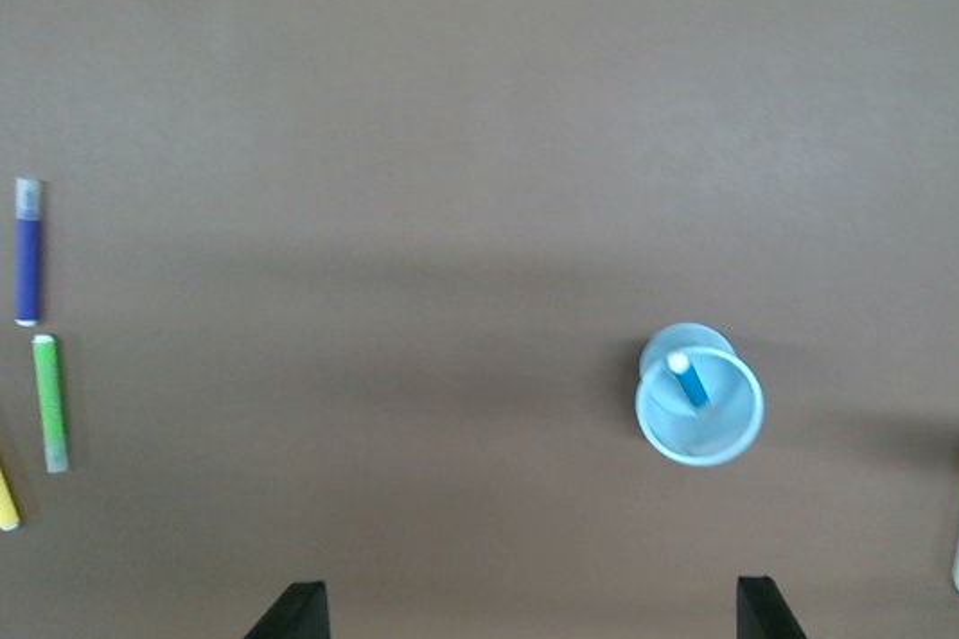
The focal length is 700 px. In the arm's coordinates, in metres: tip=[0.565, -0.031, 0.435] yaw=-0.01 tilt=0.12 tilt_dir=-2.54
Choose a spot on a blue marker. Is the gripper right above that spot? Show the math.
Blue marker: at (679, 365)
Spot straight below the gripper: (611, 315)
Offset right in the image ≈ 0.052 m
Offset up in the image ≈ -0.017 m
Image right, in the arm's axes = (cos(yaw), sin(yaw)) = (cos(-0.01), sin(-0.01)) = (1.000, -0.010)
Image up, in the arm's axes = (-sin(yaw), cos(yaw)) = (0.010, 1.000)
Move = offset right · image right + offset up · image up = 0.052 · (1.000, -0.010) + (-0.017) · (0.010, 1.000) = (0.052, -0.018) m
New position = tip + move = (0.565, -0.031) + (0.052, -0.018) = (0.617, -0.049) m
Length of the move = √(0.052² + (-0.018)²) = 0.055 m
Lined up (within 0.02 m)? 0.055 ≥ 0.02, so no
